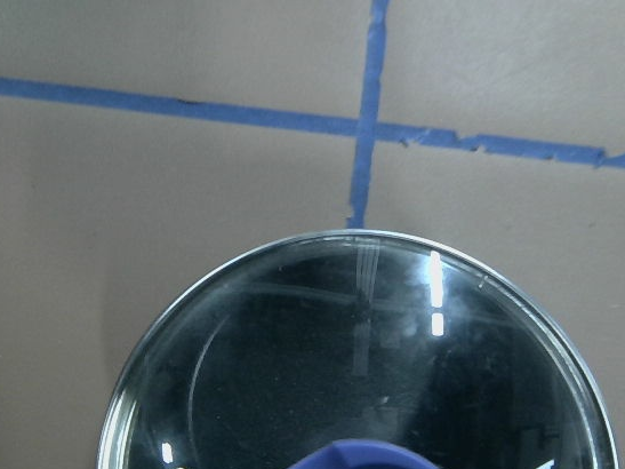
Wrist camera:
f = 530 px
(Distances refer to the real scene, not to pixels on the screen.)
Can you estimate how far point (113, 295) is from point (368, 135)? Use a full sentence.

The vector from point (368, 135) to point (113, 295) has a length of 16.1 centimeters.

In the actual world, point (226, 179) is how far from point (243, 150)? Tell me briefly.

The estimated distance from point (243, 150) to point (226, 179) is 1.8 centimeters.

How far from the camera would you say point (101, 317) is? Use a full sentence.

The estimated depth of point (101, 317) from the camera is 28.3 centimeters.

What's the depth to point (243, 150)? Tell me briefly.

Measured from the camera, point (243, 150) is 28.9 centimeters away.

